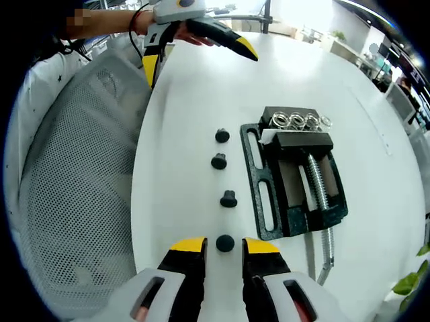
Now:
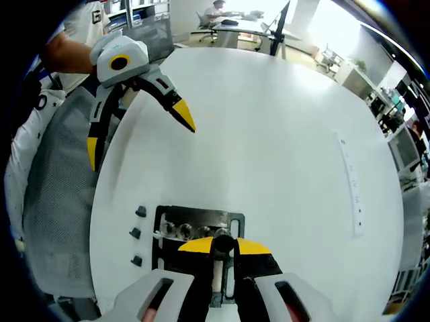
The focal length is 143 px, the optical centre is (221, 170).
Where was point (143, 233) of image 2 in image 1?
[229, 161]
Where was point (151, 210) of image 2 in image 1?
[232, 133]
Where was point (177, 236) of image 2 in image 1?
[291, 125]
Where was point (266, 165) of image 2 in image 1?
[311, 95]
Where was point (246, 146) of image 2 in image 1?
[291, 83]
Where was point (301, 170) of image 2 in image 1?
[334, 100]
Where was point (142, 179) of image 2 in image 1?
[209, 110]
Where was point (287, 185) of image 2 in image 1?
[331, 108]
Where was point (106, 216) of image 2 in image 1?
[162, 161]
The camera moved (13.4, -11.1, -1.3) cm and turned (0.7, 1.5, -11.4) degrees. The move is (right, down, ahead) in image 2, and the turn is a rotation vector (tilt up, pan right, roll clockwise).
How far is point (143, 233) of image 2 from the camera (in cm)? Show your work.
Match in image 1: (229, 161)
Lens distortion: too large to triangulate
Depth ≈ 19.0 cm
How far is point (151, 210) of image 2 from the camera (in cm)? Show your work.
Match in image 1: (232, 133)
Lens distortion: too large to triangulate
Depth ≈ 20.7 cm
